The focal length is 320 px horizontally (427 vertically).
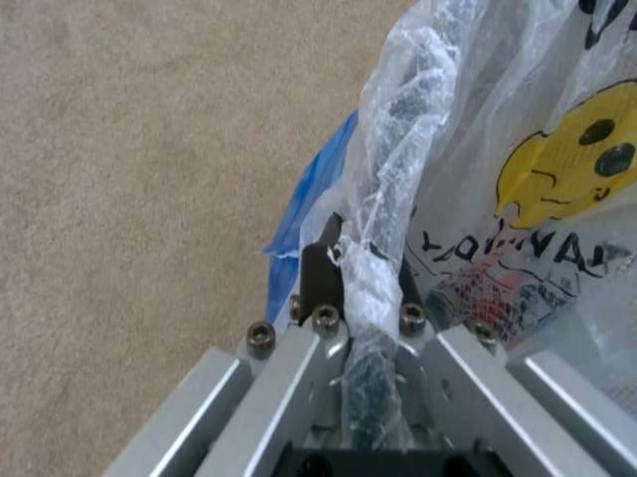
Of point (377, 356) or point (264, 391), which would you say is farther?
point (377, 356)

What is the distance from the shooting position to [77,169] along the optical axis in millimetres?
377

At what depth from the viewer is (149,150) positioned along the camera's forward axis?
0.40 meters

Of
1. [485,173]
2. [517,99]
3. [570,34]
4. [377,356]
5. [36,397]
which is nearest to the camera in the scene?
[377,356]

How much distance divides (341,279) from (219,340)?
26.6 centimetres

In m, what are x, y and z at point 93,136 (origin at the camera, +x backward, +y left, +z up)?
(-0.392, 0.277, 0.098)

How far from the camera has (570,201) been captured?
189 millimetres

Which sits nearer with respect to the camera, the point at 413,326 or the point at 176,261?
the point at 413,326

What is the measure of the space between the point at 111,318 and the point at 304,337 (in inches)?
12.96

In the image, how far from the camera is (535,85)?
0.509 feet

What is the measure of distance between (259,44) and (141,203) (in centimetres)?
23.7

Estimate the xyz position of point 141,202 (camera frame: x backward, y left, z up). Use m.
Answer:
(-0.376, 0.207, 0.035)

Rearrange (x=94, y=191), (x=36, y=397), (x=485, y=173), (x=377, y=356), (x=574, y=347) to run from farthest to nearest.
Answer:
(x=94, y=191), (x=36, y=397), (x=574, y=347), (x=485, y=173), (x=377, y=356)

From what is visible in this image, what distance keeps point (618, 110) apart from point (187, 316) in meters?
0.36

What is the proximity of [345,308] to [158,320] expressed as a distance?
0.30 metres

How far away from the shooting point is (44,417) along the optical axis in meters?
0.30

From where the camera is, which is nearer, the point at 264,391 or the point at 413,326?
the point at 264,391

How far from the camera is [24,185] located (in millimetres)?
364

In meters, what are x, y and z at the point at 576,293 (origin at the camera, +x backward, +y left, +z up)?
(-0.218, -0.175, -0.027)

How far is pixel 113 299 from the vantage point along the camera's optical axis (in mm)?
341

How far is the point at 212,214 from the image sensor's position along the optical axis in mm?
382

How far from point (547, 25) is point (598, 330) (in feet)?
0.53

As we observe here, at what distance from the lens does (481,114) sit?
16.9 centimetres
